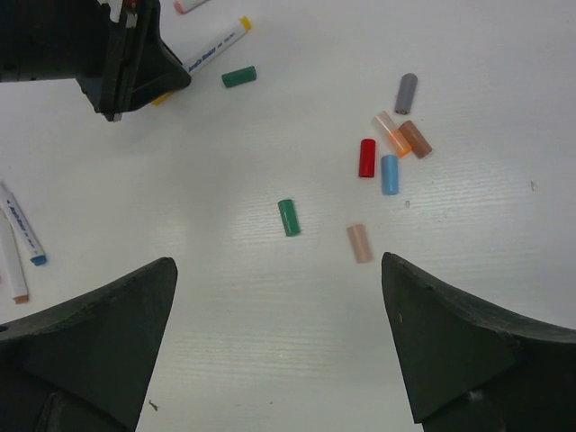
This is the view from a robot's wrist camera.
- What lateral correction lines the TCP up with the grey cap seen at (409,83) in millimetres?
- right by 102 mm
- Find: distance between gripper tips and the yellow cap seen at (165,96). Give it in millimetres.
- 268 mm
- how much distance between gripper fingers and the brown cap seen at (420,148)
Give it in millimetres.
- 184 mm
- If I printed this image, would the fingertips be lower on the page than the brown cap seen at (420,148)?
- yes
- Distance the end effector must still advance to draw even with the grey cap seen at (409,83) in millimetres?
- 183 mm
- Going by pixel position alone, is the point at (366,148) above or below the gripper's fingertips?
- above
